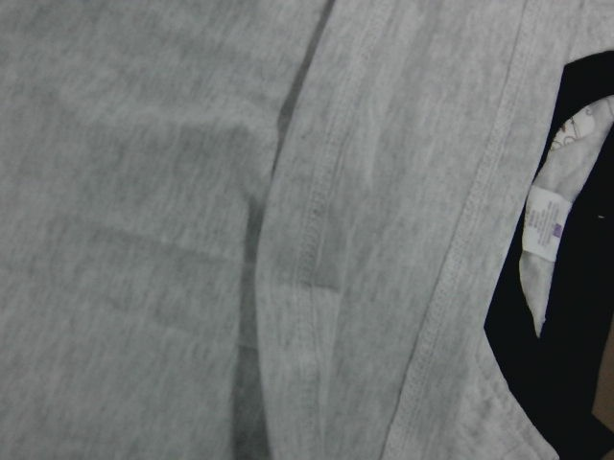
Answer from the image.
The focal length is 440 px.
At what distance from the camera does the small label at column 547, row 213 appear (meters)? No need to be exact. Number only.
0.18

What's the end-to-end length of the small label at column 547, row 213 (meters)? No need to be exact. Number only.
0.03

